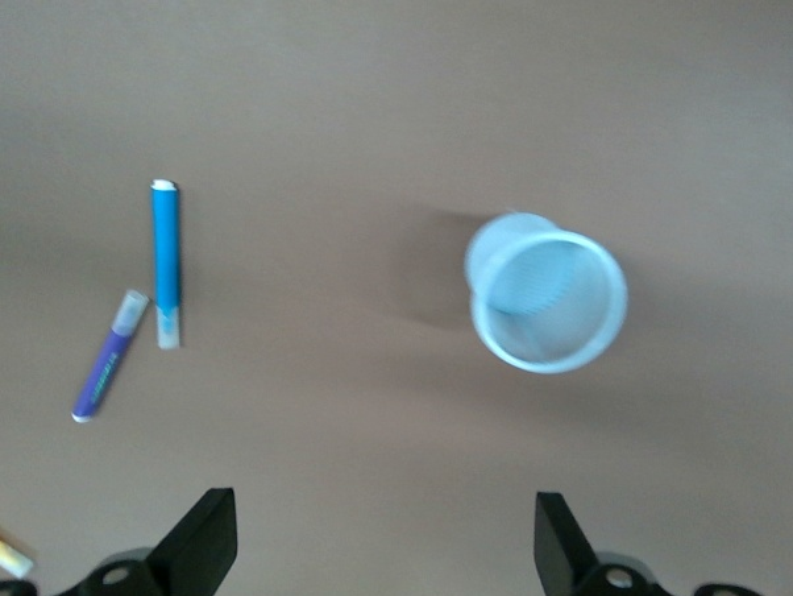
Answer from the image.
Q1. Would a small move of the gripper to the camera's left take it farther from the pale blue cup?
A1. Yes

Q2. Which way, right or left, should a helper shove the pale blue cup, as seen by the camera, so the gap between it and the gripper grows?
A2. Right

